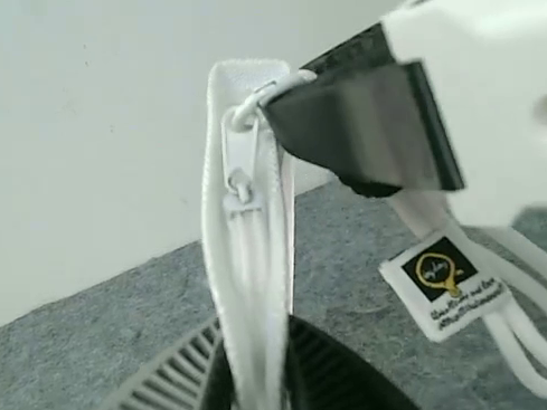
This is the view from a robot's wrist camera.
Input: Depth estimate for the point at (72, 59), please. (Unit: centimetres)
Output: 40.7 cm
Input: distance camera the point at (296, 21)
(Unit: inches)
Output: 17.5 in
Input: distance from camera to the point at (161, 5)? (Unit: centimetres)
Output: 40.7 cm
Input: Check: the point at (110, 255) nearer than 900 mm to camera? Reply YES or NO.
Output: YES
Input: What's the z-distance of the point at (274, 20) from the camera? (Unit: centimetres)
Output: 43.9 cm
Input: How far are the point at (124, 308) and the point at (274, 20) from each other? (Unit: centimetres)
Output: 26.5 cm
